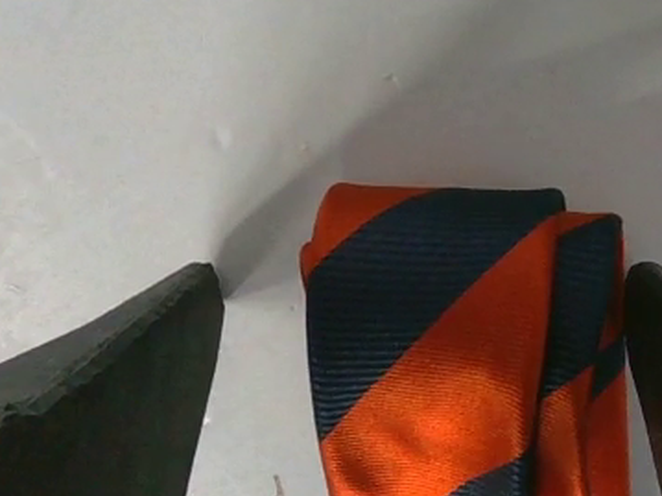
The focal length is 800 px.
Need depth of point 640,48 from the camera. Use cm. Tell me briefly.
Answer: From the lens, point 640,48 is about 13.1 cm away.
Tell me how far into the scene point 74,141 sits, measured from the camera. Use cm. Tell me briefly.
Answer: The depth of point 74,141 is 14.9 cm.
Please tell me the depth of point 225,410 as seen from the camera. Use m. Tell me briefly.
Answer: Point 225,410 has a depth from the camera of 0.169 m.
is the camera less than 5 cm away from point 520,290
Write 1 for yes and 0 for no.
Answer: 0
